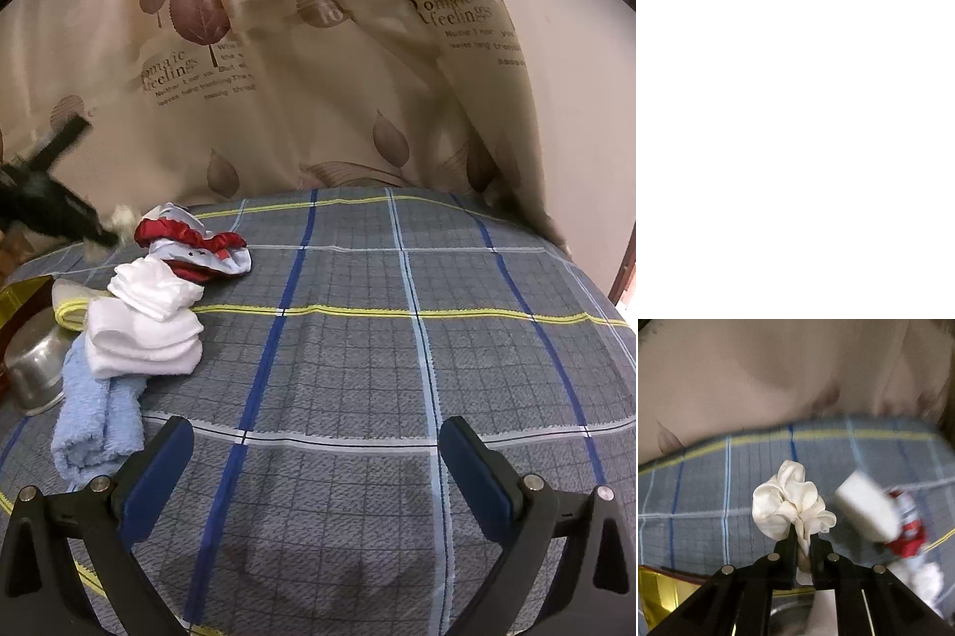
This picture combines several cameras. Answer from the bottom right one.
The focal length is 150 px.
- Tell me the distance between the camera and the cream satin scrunchie located at (x=790, y=504). (in cm)
- About 11.2 cm.
- Depth check: which is nearer the camera, the surface at (x=793, y=364) or the plaid bed cover located at (x=696, y=494)?
- The surface at (x=793, y=364).
- the depth at the surface at (x=704, y=465) (cm)?
- About 20.6 cm.
- Tell me the distance from the viewpoint to the surface at (x=678, y=508). (in cm)
- About 17.5 cm.
- Tell me how far into the scene the surface at (x=786, y=552) sits, measured from the camera. (in cm)
- About 8.0 cm.
- Tell me the distance between the camera and the surface at (x=784, y=415). (in cm)
- About 21.2 cm.
- Measure the plaid bed cover located at (x=696, y=494) to the cream satin scrunchie located at (x=790, y=504), straight line. (in cm)
- About 16.5 cm.
